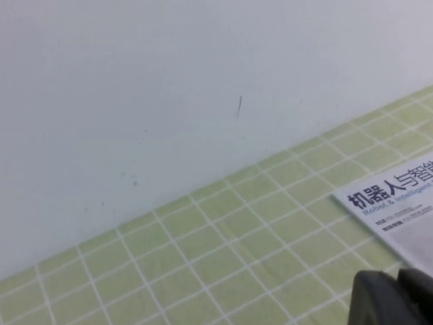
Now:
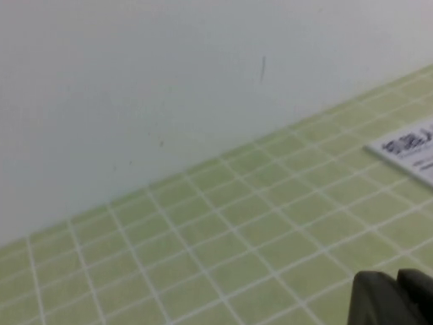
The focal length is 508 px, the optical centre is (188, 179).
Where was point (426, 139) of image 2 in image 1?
[390, 193]
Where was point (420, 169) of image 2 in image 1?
[383, 229]
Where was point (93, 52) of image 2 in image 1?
[63, 107]
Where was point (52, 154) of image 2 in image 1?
[20, 205]
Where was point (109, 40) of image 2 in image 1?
[80, 94]
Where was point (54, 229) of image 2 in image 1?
[22, 275]
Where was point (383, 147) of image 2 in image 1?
[349, 198]
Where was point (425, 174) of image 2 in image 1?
[388, 235]
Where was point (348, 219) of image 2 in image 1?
[316, 285]
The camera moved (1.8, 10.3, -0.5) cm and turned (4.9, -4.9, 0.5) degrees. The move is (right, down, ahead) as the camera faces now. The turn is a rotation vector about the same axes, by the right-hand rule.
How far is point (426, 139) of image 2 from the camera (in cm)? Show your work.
Match in image 1: (390, 193)
Lens distortion: small
Without the rotation = (390, 193) rotated by (-4.9, 4.9, -0.5) degrees = (444, 236)
Parallax in y = 236 - 139 = 97 px
Pixels from centre = 236 - 179 = 57 px
Depth = (focal length * move down - pixels from centre * move ahead) / parallax = (508 * 10.3 - 57 * (-0.5)) / 97 = (5232.4 - (-28.5)) / 97 = 5260.9 / 97 = 54.2 cm
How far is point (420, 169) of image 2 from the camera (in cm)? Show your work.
Match in image 1: (383, 229)
Lens distortion: small
Without the rotation = (383, 229) rotated by (-4.9, 4.9, -0.5) degrees = (438, 274)
Parallax in y = 274 - 169 = 105 px
Pixels from centre = 274 - 179 = 95 px
Depth = (focal length * move down - pixels from centre * move ahead) / parallax = (508 * 10.3 - 95 * (-0.5)) / 105 = (5232.4 - (-47.5)) / 105 = 5279.9 / 105 = 50.3 cm
